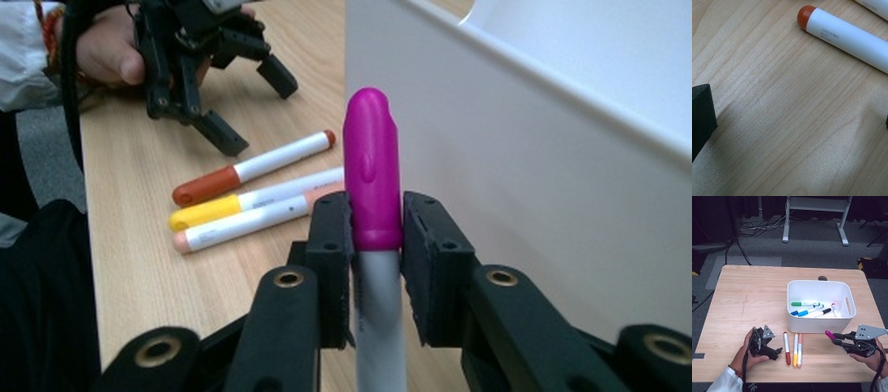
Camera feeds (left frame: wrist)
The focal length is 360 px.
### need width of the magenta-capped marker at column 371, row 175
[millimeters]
Roughly 17mm.

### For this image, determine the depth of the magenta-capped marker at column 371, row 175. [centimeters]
Roughly 10.9cm.

